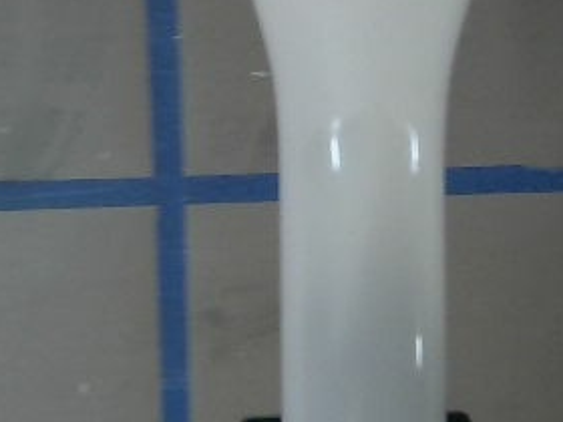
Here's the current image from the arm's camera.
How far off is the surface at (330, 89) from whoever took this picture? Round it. ~0.12 meters.
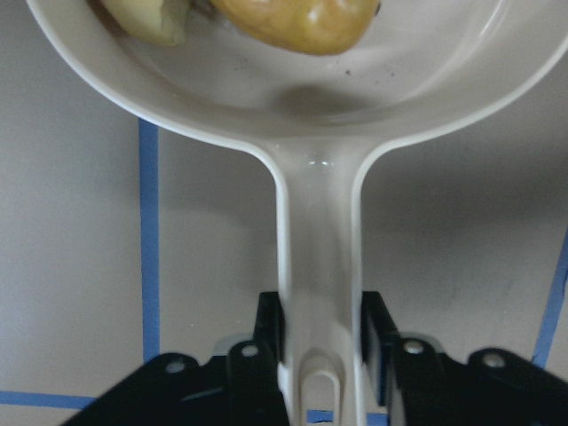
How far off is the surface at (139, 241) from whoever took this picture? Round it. ~0.23 meters.
